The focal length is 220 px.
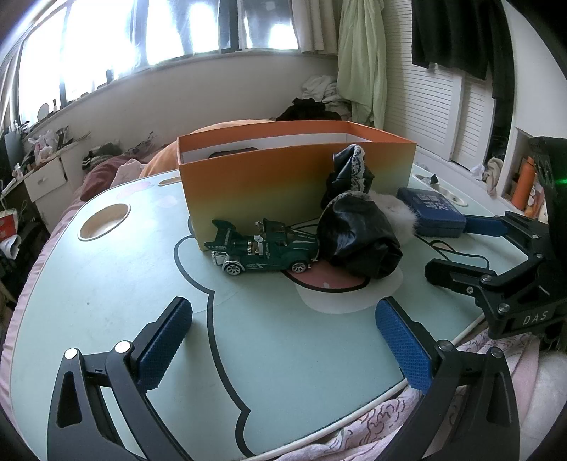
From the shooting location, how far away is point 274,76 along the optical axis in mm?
1181

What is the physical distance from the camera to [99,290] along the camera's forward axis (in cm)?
11.8

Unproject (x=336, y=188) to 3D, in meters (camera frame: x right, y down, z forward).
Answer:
(0.035, -0.032, 0.138)

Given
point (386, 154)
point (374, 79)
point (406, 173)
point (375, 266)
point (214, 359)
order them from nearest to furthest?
point (214, 359) → point (375, 266) → point (386, 154) → point (406, 173) → point (374, 79)

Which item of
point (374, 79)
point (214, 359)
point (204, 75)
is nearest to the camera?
point (214, 359)

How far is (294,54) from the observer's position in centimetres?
110.4

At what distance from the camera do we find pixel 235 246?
0.440 feet

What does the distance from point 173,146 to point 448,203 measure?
1.430ft

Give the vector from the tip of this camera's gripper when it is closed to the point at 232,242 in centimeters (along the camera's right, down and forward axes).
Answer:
(-3.2, -3.2, 0.5)

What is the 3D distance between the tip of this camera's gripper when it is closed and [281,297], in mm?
5

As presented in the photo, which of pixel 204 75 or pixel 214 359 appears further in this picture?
pixel 204 75

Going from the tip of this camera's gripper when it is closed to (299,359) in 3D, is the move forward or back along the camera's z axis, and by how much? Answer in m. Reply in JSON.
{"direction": "back", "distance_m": 0.035}

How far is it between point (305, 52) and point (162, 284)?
160.1 centimetres

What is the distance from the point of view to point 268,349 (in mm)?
100

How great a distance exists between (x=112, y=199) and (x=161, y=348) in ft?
0.910

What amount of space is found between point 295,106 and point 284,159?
129.0cm

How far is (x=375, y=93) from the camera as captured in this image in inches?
36.00

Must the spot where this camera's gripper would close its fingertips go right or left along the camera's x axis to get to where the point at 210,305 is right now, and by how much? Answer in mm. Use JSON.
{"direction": "left", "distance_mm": 43}

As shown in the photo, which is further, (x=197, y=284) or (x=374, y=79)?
(x=374, y=79)

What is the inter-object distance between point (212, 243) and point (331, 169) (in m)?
0.101

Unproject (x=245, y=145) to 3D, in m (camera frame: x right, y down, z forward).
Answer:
(-0.045, -0.107, 0.235)

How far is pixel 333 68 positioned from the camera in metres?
1.213

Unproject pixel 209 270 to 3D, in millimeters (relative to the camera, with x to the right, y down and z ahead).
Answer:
(-51, 23, 143)

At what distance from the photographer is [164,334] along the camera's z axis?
75mm

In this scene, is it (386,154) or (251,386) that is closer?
(251,386)

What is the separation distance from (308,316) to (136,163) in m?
0.650

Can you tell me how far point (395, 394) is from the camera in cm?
7.4
